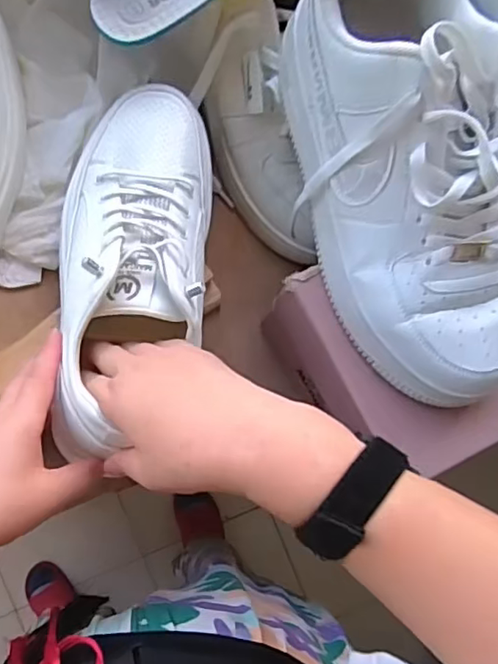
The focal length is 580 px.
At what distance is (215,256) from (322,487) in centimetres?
30.2

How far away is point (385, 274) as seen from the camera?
1.280 ft

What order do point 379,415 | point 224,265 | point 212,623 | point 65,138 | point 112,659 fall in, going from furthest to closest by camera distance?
point 224,265 → point 65,138 → point 379,415 → point 212,623 → point 112,659

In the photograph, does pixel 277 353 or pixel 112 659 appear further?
pixel 277 353

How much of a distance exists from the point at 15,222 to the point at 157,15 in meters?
0.175

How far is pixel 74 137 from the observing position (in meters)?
0.472

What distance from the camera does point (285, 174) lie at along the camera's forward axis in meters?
0.501

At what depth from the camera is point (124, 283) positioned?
14.77 inches

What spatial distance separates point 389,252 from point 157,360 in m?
0.161

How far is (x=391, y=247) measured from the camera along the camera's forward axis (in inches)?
15.27

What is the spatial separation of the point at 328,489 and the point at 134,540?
3.563ft

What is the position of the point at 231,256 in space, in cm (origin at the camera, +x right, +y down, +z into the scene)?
(-1.9, -6.0, 53.2)

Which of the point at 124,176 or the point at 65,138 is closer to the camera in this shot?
the point at 124,176

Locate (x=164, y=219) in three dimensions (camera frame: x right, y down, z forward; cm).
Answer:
(-5.7, -6.9, 39.7)

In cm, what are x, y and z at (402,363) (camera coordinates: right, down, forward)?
(9.6, 2.4, 39.3)

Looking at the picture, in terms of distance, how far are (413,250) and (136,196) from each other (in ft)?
0.588

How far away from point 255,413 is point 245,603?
19.2cm

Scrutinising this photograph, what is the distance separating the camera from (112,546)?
117.0 centimetres

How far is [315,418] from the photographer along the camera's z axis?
0.291m

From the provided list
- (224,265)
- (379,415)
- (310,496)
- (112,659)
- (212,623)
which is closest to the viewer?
(310,496)

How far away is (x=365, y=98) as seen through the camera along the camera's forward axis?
36.6cm

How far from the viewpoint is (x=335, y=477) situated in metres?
0.265

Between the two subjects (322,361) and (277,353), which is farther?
(277,353)
